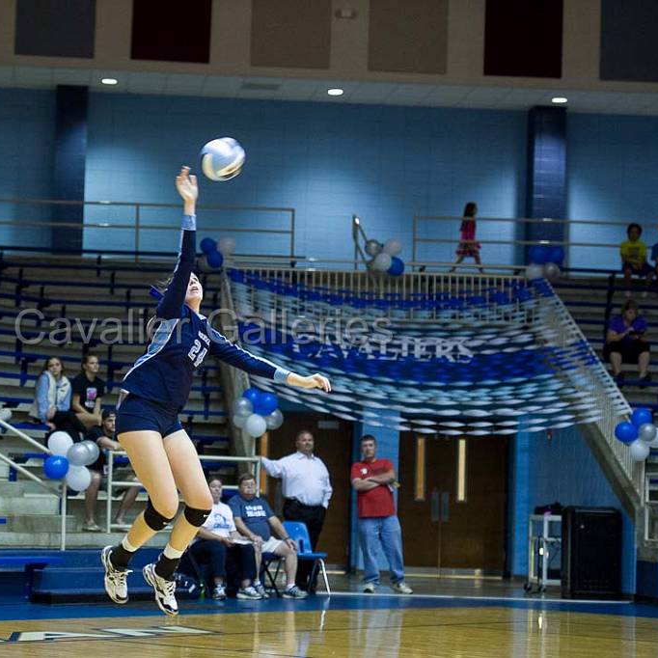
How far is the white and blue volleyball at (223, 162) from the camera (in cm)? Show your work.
Opposite edges: (200, 159), (245, 159)
Actual size ≈ 25.5 cm
Size in the image = 245 − 200 = 45 px
Focal length ≈ 1260 px
Distance = focal length × actual size ÷ size in the image = 1260 × 25.5 ÷ 45 = 714.0 cm
